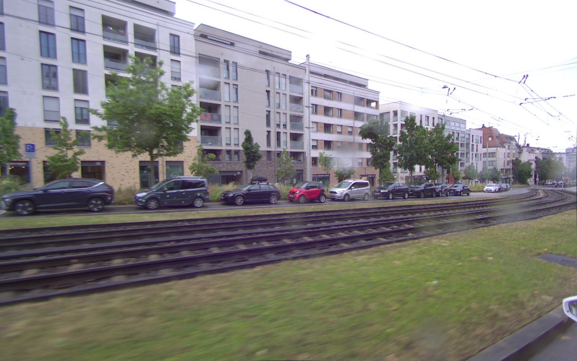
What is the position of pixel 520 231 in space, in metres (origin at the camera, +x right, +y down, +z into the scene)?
(6.14, 1.24, 7.91)

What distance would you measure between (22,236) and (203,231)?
4866mm

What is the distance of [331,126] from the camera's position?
176 ft

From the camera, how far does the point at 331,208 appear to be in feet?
47.4

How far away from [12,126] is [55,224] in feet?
38.7

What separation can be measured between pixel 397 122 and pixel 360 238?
6611 centimetres

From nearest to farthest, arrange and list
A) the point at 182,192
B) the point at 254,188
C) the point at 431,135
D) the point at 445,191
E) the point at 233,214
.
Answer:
the point at 233,214 < the point at 182,192 < the point at 254,188 < the point at 445,191 < the point at 431,135

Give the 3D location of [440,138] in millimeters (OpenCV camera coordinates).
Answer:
(20208, -5746, 39920)

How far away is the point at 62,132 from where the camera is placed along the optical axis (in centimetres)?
2327

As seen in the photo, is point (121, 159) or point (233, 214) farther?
point (121, 159)

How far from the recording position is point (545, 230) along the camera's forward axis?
802cm

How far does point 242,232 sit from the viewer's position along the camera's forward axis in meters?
8.22

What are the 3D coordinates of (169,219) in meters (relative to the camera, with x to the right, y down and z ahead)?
(-4.35, 1.26, 10.63)

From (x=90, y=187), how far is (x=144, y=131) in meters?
4.14

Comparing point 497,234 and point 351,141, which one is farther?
point 351,141

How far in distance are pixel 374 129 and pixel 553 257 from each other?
1058 inches

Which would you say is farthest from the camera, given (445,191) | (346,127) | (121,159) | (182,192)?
(346,127)

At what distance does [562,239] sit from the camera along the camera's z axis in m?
6.79

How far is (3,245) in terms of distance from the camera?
7.47m

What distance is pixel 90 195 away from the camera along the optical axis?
14.5 metres

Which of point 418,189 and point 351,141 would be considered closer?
point 418,189

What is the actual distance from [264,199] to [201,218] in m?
9.50

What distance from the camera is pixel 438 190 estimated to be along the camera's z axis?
1355 inches
